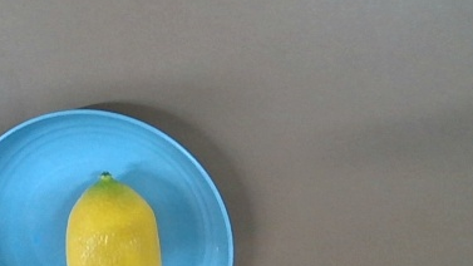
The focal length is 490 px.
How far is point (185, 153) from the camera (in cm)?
31.3
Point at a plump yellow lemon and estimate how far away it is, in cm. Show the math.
Position in the image: (111, 235)
Edges: (65, 247), (158, 239)
Size in the image = sqrt((158 - 65)**2 + (247 - 239)**2) = 93 px
Actual size ~ 5.7 cm
Distance = focal length * actual size / size in the image = 490 * 5.7 / 93 = 30.0 cm
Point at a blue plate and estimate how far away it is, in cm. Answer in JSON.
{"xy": [21, 190], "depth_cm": 34.2}
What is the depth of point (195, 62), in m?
0.331
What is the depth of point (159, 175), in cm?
33.3
